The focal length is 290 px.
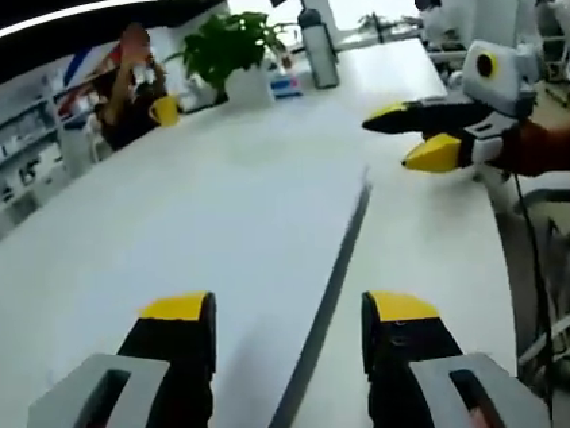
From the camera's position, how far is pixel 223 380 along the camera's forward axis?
0.418 feet

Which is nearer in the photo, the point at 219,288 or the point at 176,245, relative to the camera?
the point at 219,288

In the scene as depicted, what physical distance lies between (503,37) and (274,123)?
3.222 feet

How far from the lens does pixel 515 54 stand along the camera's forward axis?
0.161 meters

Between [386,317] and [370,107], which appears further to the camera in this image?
[370,107]

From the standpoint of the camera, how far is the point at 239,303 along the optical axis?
0.563 feet

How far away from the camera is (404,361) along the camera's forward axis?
0.209ft

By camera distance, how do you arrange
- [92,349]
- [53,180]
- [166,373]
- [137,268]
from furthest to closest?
[53,180], [137,268], [92,349], [166,373]

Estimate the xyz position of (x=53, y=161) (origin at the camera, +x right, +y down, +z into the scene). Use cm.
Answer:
(-378.8, -69.8, 347.1)

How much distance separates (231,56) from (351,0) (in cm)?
500.4

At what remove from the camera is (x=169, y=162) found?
58.8 cm

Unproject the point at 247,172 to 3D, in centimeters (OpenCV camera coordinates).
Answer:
(-5.2, -5.8, 39.4)

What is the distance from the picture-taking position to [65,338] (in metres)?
0.172

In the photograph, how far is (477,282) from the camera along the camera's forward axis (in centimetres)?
14.2

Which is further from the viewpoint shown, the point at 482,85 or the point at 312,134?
the point at 312,134

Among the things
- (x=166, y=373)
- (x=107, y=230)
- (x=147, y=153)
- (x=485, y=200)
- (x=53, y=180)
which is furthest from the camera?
(x=53, y=180)

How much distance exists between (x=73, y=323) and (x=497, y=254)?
336mm

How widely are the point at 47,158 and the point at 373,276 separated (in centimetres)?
516.4

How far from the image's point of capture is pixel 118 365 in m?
0.062

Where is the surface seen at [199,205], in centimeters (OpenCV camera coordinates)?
(-9.6, -0.8, 31.2)

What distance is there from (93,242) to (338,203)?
14.18 inches

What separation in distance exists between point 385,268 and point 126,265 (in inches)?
9.40

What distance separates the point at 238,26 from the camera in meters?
0.655
